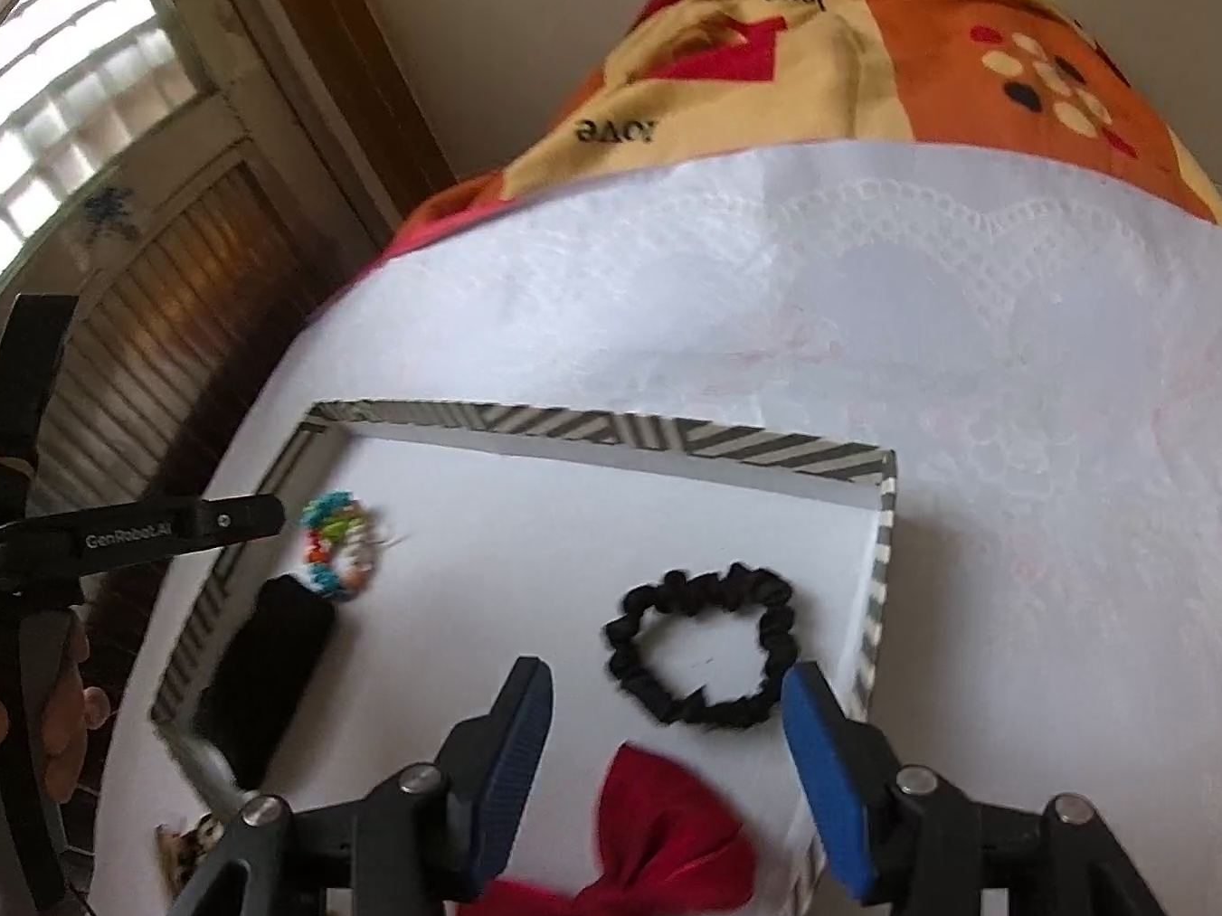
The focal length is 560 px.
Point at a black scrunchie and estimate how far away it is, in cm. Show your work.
Pixel: (743, 587)
Edges: (609, 659), (794, 640)
Span in pixels = sqrt((794 - 609)^2 + (659 - 640)^2) = 186 px
True span ≈ 6.2 cm
Depth = focal length * true span / span in pixels = 560 * 6.2 / 186 = 18.7 cm
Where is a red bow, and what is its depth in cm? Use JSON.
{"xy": [674, 852], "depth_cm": 14.1}
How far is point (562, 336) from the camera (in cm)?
26.8
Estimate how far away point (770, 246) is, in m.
0.235
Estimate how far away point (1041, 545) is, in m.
0.175
